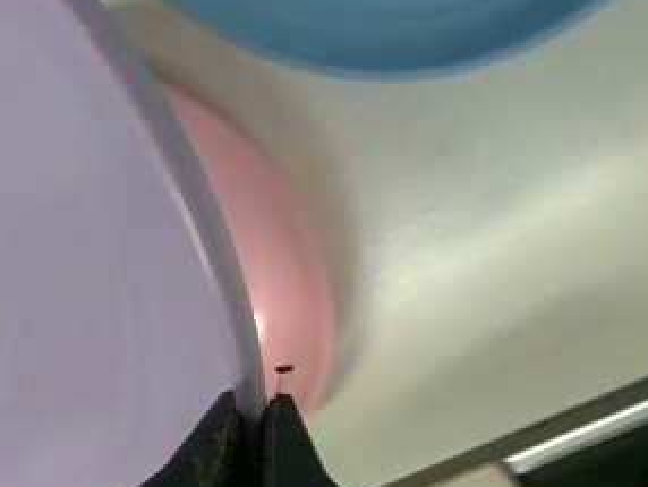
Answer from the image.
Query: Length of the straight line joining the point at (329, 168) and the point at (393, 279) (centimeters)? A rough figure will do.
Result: Roughly 5 cm.
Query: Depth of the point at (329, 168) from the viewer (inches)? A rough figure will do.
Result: Roughly 13 in.
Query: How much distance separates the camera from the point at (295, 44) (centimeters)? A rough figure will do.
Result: Roughly 30 cm.
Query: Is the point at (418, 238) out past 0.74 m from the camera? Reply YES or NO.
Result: NO.
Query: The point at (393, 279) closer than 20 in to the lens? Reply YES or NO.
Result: YES.
